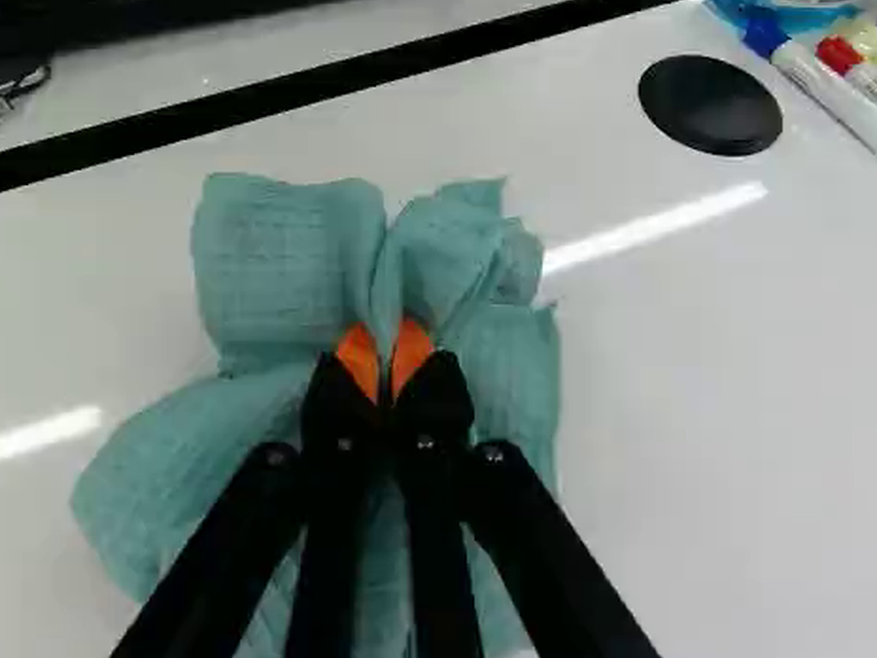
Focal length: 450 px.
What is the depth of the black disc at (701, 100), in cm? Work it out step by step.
Real size: about 9.0 cm
Opposite edges: (644, 72), (776, 138)
Apparent size = sqrt((776 - 644)^2 + (138 - 72)^2) = 148 px
Distance = focal length * real size / apparent size = 450 * 9.0 / 148 = 27.4 cm
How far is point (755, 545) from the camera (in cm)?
18.0
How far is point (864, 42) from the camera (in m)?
0.306
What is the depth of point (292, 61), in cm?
30.6
